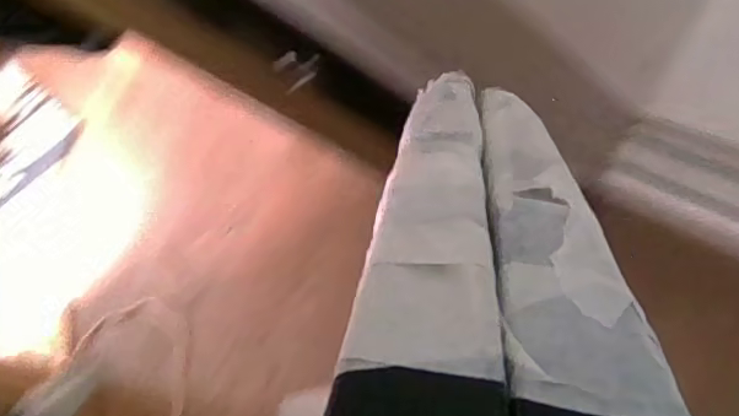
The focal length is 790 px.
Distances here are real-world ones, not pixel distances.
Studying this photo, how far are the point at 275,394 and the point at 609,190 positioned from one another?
0.69 metres

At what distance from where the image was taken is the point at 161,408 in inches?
62.84

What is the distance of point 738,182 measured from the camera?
865 millimetres

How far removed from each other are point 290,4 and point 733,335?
0.60 meters

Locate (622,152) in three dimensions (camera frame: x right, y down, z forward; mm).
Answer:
(320, -71, 987)

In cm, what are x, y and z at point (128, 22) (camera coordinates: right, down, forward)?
(-24.2, -18.7, 79.2)

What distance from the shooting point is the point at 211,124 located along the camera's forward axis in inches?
76.98

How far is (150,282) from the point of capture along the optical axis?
1.84 meters

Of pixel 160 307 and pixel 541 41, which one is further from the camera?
pixel 160 307

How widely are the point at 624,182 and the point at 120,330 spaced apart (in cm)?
126.6

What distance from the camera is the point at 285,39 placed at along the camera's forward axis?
0.86 metres

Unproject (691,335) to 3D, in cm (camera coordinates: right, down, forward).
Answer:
(37.2, 14.7, 91.1)

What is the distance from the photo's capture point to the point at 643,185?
3.135ft

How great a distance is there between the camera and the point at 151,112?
2.26 metres

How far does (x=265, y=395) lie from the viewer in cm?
139.4

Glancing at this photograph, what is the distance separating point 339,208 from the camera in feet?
4.77

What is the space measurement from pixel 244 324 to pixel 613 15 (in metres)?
0.93

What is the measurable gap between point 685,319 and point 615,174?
0.20 meters

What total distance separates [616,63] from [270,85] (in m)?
0.41
